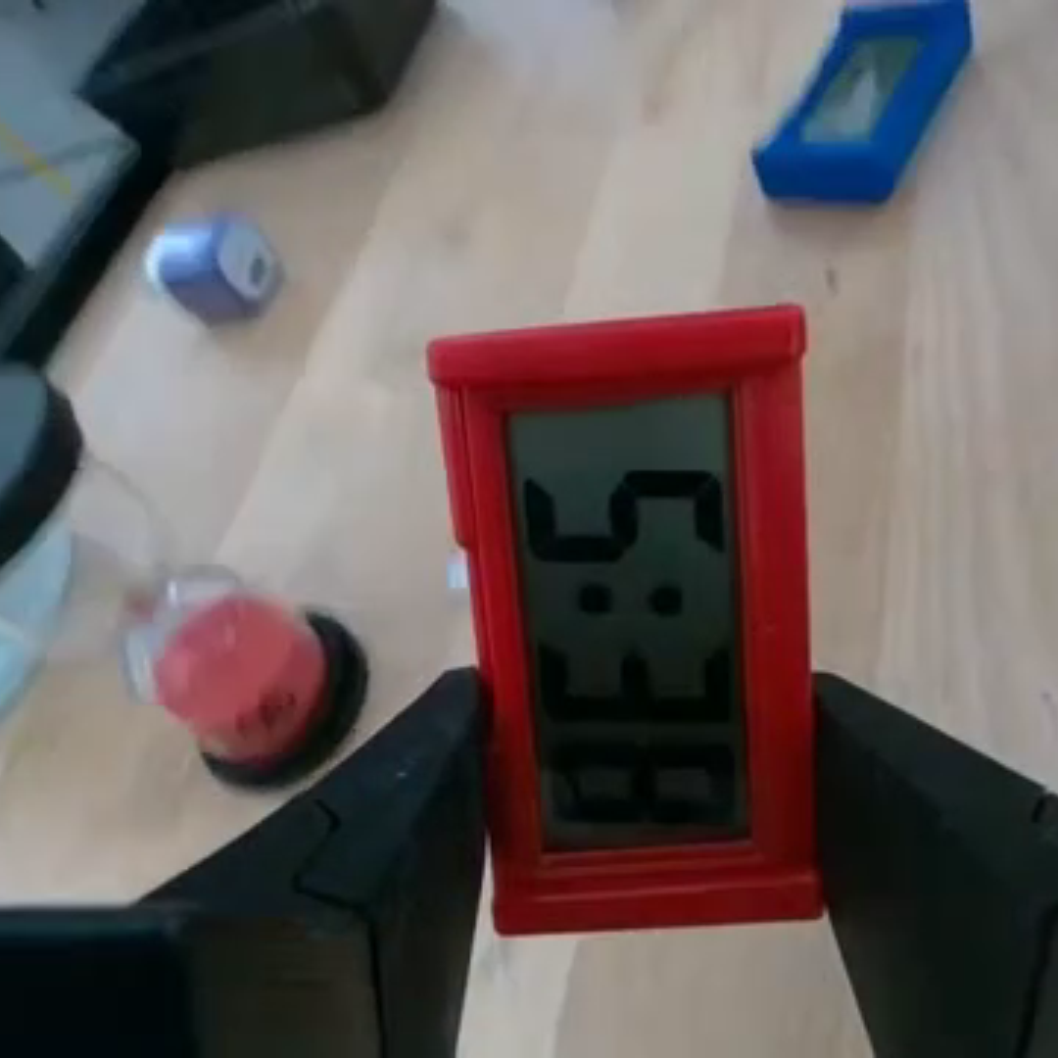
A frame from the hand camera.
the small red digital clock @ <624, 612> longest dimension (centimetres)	6
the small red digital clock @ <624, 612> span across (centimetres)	3
